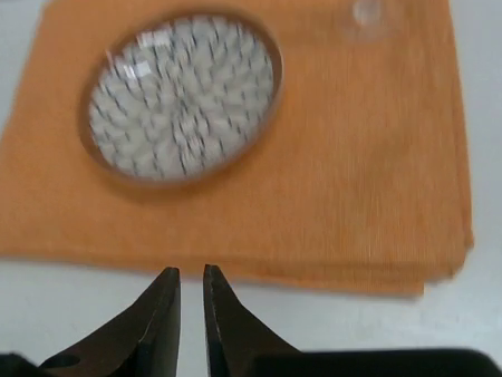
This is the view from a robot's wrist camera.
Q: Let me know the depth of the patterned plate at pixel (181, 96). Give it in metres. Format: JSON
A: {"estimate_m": 0.440}
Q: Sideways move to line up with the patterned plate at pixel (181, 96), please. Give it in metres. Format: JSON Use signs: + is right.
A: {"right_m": -0.019}
